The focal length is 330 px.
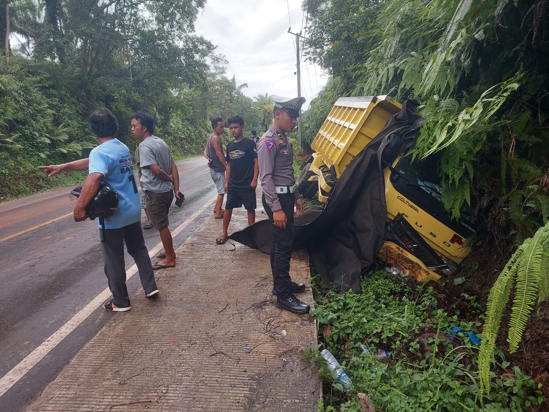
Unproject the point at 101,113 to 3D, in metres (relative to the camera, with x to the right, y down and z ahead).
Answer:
(-1.60, -0.85, 3.04)

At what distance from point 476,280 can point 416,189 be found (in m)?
1.11

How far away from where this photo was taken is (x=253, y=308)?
10.5 feet

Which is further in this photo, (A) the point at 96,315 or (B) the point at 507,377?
(A) the point at 96,315

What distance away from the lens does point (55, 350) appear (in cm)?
278

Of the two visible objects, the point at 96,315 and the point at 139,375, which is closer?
the point at 139,375

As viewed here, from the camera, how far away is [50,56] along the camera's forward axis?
16844 mm

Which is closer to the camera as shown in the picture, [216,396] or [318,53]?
[216,396]

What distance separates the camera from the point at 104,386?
228 cm

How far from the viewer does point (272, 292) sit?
11.3 feet

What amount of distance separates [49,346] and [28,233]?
167 inches

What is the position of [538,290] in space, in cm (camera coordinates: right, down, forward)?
(141, 45, 177)

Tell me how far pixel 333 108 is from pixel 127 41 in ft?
49.7

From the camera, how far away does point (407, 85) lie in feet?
13.5

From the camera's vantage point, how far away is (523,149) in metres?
2.94

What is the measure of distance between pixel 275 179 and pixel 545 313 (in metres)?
2.33

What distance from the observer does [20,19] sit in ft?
67.4

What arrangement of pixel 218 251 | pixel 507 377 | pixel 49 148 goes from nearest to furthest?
pixel 507 377 → pixel 218 251 → pixel 49 148

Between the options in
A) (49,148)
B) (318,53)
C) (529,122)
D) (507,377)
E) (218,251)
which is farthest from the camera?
(49,148)

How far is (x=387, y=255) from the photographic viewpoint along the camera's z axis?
3836 millimetres

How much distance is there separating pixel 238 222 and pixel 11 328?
3.69 metres

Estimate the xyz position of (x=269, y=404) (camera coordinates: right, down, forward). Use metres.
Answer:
(-0.03, 1.27, 2.12)

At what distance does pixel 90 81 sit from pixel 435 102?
19392mm
